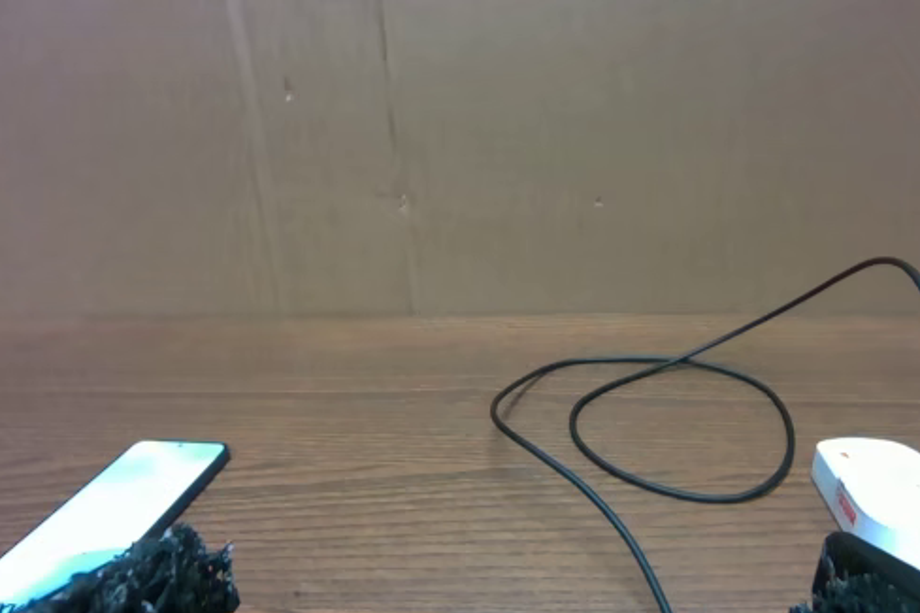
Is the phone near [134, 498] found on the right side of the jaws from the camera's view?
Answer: No.
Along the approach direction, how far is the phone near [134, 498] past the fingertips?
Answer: Roughly 0.233 meters ahead of the tips.
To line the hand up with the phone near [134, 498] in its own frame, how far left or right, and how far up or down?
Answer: You'd move 0.245 meters to the left and 0.181 meters down.
